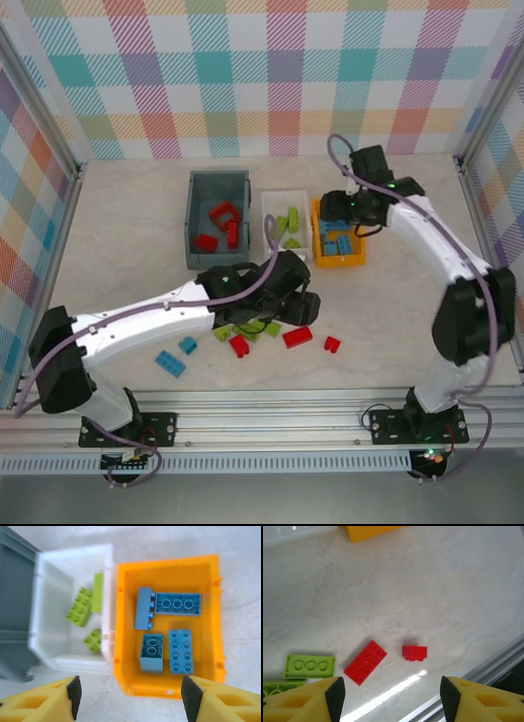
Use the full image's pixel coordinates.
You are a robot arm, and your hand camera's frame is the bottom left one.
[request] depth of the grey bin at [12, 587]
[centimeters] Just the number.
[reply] 23.6
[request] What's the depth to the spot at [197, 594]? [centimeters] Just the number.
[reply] 22.8
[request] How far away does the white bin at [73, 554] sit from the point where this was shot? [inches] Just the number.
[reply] 9.0
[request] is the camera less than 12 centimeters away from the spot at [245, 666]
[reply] No
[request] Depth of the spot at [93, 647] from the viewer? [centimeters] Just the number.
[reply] 26.4
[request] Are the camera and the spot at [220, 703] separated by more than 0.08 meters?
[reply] No
